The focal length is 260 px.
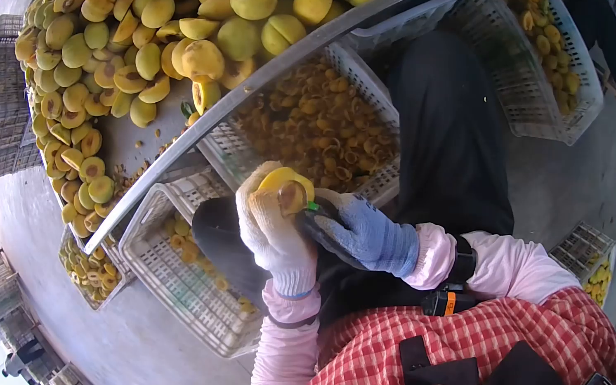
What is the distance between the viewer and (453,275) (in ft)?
0.80

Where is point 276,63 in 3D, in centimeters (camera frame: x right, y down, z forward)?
(-3.6, -15.6, 27.9)

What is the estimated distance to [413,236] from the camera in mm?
258

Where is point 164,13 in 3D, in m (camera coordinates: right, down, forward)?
(-0.209, -0.273, 0.267)

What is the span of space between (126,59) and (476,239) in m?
0.60

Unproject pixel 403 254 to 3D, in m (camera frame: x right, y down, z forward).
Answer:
(0.100, 0.064, 0.248)

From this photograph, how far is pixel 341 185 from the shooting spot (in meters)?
0.68

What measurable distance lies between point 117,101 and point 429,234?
0.50 meters

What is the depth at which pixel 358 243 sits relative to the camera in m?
0.24

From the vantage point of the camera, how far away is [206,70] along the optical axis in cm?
27.4

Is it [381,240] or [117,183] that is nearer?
[381,240]

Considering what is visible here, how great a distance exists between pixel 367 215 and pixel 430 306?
134 mm

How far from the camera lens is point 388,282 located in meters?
0.30

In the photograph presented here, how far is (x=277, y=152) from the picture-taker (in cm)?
68.6

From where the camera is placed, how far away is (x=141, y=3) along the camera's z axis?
24.4cm

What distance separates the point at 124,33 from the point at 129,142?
210 mm

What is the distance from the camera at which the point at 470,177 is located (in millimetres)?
262

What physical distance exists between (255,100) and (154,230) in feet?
1.82

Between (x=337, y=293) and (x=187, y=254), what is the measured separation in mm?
641
